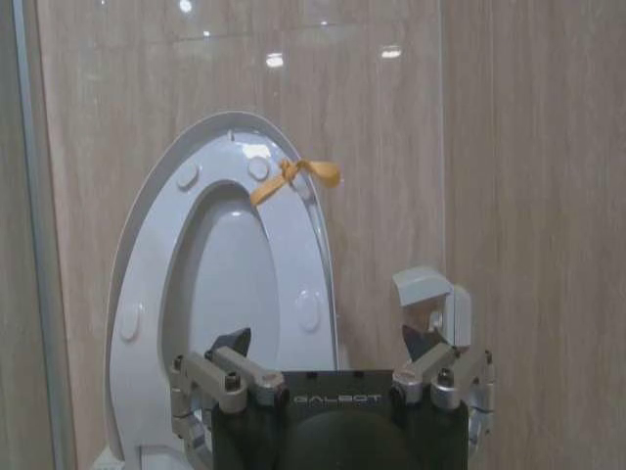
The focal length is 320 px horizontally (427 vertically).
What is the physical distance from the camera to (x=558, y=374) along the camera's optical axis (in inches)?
17.04

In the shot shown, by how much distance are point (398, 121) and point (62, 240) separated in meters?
0.97

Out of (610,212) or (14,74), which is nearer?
(610,212)

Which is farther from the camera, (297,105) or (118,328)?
(297,105)

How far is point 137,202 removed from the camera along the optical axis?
0.57 m

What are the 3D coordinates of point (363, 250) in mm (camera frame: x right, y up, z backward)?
(125, -24, -865)

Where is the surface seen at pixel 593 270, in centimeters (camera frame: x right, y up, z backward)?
(32.4, -2.9, -37.0)

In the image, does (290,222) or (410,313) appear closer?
(290,222)

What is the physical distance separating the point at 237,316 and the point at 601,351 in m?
0.52

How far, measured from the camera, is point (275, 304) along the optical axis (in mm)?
567

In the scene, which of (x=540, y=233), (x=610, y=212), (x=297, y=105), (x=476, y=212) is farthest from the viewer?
(x=297, y=105)

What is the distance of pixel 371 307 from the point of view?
0.87m

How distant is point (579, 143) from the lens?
0.38m

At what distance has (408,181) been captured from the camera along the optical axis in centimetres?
85.0

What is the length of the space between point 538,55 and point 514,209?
17.6 centimetres

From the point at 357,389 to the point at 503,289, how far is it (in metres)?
0.53

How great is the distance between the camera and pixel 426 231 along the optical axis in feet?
2.80

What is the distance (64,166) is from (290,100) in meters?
0.65

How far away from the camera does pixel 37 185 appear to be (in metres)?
0.86

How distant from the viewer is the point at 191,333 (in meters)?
0.58

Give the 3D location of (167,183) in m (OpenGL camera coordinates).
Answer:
(-0.279, 0.076, -0.588)

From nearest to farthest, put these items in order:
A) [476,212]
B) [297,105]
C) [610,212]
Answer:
[610,212] < [476,212] < [297,105]

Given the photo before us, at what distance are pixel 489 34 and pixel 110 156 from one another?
94.5cm
